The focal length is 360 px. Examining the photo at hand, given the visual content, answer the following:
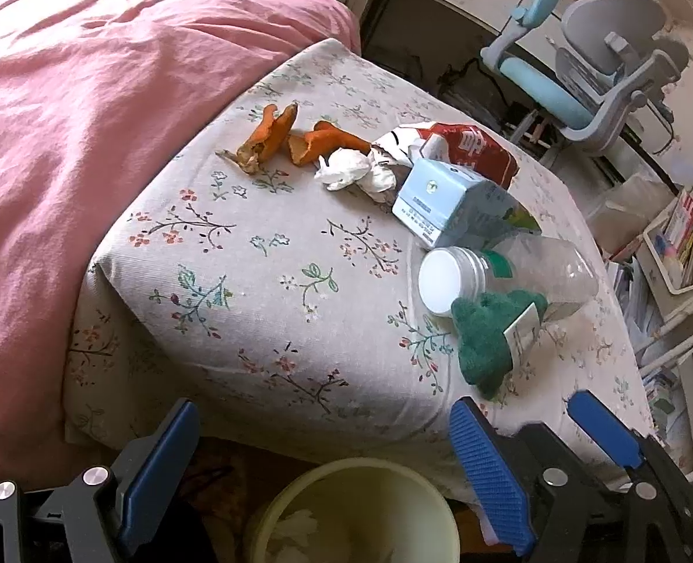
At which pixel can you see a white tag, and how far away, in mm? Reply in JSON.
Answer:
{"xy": [523, 335], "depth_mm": 180}

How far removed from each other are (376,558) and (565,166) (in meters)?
1.322

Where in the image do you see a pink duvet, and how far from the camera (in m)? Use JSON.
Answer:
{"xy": [34, 172], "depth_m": 0.142}

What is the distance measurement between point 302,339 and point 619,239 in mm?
1139

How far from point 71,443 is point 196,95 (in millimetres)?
279

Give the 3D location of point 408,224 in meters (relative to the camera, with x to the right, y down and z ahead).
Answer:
(0.039, -0.036, 0.221)

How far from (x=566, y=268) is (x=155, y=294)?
0.265m

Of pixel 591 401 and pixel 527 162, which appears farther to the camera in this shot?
pixel 527 162

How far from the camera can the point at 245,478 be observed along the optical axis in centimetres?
41.9

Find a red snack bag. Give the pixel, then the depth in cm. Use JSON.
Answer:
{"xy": [471, 152], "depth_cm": 27.1}

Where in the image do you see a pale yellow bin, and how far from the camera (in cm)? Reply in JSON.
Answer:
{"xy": [356, 560], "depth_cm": 42.4}

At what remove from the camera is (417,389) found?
0.184m

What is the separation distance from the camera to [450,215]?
0.196 meters

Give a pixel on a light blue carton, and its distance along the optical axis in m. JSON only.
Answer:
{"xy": [453, 207], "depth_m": 0.194}

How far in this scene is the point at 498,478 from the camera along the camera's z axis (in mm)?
77

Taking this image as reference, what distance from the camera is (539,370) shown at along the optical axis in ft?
0.766

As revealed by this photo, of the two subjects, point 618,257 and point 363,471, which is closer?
point 363,471

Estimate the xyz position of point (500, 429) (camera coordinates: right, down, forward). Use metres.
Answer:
(0.097, 0.089, 0.194)

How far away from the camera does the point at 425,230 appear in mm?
210

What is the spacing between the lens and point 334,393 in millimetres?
185

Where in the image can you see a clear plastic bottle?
(516,271)

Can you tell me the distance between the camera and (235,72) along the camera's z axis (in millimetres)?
291

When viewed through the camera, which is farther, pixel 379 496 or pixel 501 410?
pixel 379 496
